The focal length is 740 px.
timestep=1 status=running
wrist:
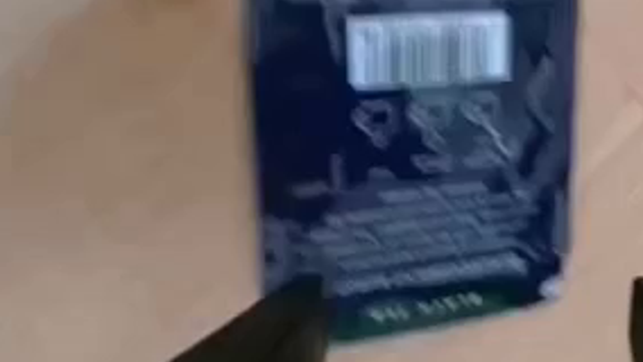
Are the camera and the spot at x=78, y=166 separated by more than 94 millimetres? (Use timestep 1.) yes
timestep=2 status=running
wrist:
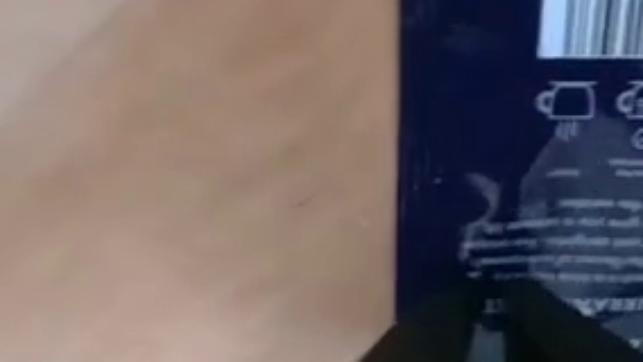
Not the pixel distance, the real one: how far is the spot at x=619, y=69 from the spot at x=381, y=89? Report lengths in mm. 30 millimetres
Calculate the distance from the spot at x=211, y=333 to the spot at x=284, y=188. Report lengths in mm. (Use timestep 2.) 18 millimetres
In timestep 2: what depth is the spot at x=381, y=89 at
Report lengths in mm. 81 millimetres
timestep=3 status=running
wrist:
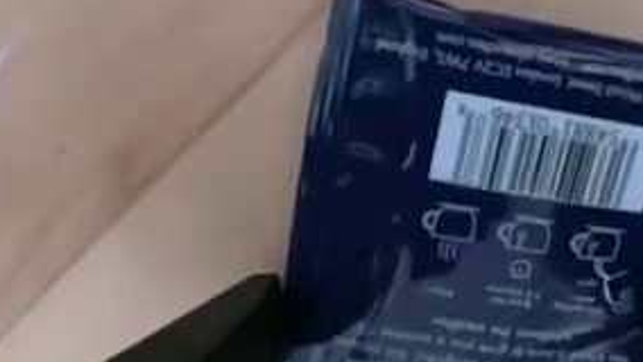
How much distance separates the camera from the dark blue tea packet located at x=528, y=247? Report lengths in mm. 93 millimetres
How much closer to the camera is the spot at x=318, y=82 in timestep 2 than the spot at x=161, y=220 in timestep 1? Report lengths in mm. 60 millimetres
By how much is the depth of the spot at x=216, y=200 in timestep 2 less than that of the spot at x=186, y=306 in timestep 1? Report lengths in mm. 64 millimetres
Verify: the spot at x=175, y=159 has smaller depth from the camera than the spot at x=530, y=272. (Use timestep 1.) yes
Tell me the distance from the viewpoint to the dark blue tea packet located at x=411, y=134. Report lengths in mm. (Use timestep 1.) 138 millimetres
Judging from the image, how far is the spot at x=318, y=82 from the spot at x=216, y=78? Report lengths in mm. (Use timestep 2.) 10 millimetres
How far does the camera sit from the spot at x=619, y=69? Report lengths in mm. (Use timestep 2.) 86 millimetres
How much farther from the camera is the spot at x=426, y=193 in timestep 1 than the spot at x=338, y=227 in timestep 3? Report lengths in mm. 46 millimetres
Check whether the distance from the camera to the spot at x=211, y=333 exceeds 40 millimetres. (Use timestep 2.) yes
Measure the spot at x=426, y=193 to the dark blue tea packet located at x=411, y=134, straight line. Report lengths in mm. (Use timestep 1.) 13 millimetres
